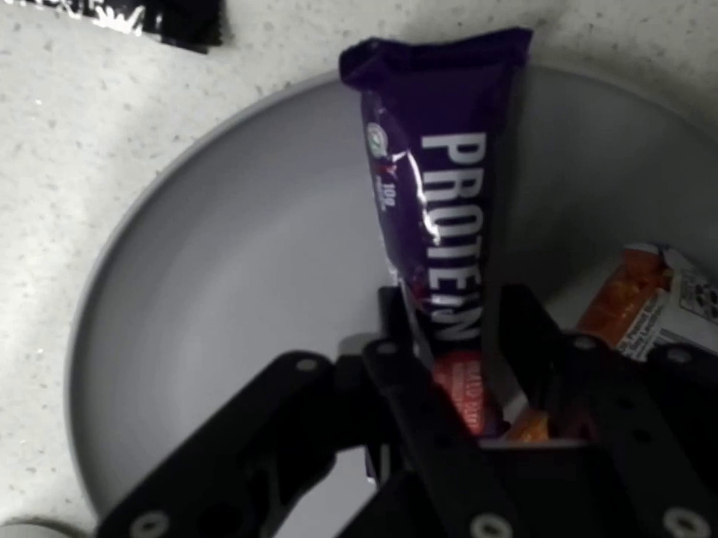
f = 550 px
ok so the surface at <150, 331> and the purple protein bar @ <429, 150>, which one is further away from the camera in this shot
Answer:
surface at <150, 331>
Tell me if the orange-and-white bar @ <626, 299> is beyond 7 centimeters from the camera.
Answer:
yep
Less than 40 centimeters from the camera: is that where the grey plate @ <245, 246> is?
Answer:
yep
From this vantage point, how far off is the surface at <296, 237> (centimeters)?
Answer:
18
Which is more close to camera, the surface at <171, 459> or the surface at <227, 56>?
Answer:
surface at <171, 459>
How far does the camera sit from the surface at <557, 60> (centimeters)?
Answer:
15
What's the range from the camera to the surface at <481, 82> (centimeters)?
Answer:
14
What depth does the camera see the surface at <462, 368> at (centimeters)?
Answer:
16
